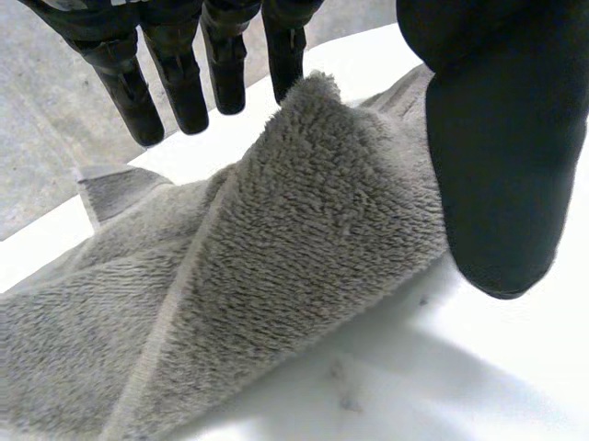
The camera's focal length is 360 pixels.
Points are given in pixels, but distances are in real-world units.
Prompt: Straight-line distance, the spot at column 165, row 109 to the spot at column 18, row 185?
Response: I'd say 29.0 centimeters.

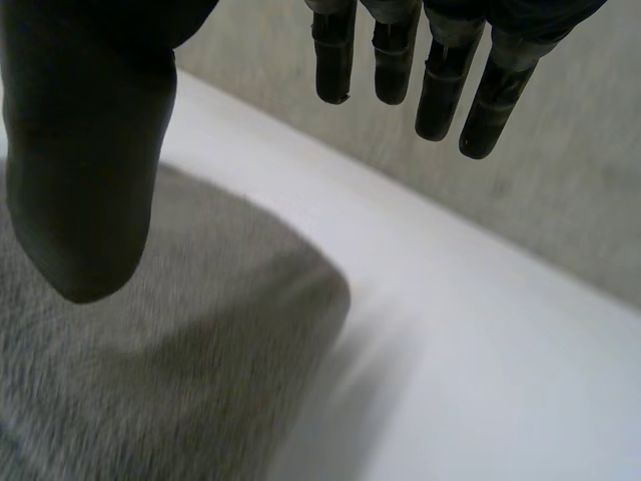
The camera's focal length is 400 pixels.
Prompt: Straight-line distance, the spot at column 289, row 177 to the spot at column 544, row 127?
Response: I'd say 38.8 centimeters.

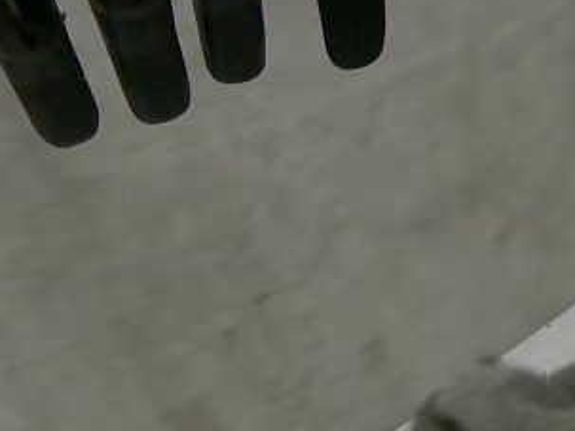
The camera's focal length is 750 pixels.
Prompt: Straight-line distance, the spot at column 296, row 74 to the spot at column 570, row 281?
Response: I'd say 37.5 centimeters.

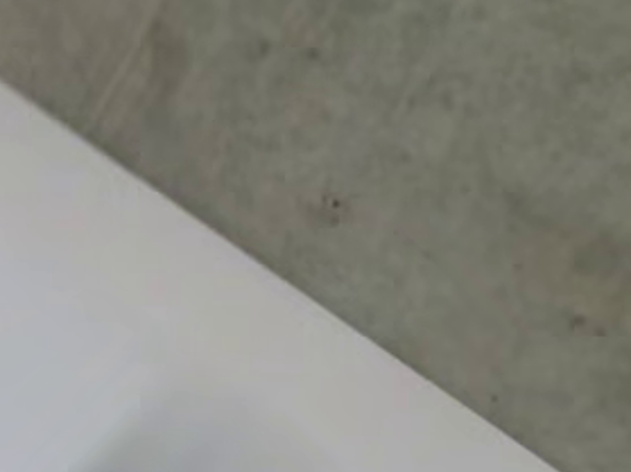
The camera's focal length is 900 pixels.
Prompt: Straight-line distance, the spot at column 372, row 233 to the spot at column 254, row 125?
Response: I'd say 12.7 centimeters.

